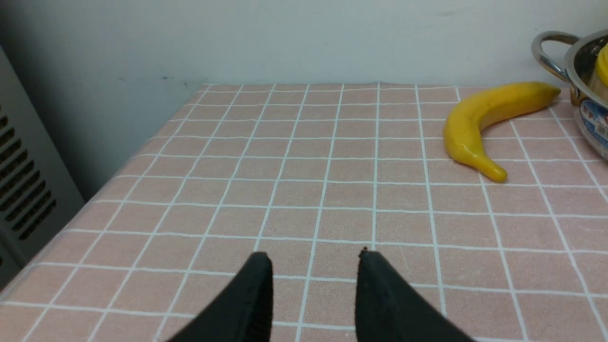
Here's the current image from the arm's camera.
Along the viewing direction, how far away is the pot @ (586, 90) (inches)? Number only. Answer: 14
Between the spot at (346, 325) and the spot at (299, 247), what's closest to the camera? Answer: spot at (346, 325)
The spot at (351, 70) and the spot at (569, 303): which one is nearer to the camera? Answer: spot at (569, 303)
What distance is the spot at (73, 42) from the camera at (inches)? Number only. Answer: 25
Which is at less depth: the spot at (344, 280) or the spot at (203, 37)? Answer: spot at (344, 280)
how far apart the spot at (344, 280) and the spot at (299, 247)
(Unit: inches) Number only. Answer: 2
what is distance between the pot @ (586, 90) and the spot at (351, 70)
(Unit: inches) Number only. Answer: 11
